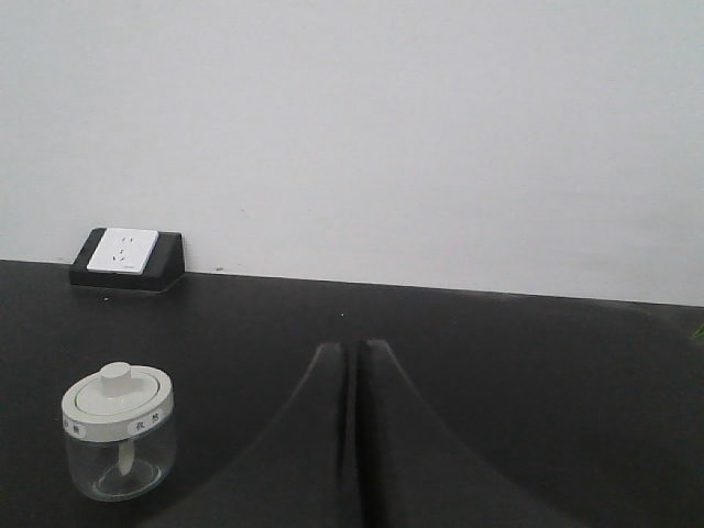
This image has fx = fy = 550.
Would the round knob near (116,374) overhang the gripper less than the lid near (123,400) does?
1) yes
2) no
1) yes
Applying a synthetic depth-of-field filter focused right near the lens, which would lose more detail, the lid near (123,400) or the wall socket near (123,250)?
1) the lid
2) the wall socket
2) the wall socket
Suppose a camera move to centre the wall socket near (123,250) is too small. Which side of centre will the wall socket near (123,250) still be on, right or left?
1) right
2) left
2) left
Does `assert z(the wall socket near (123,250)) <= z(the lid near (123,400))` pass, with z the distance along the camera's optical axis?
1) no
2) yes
1) no
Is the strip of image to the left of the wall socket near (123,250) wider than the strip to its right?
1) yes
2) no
2) no
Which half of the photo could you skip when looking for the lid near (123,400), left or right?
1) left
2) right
2) right
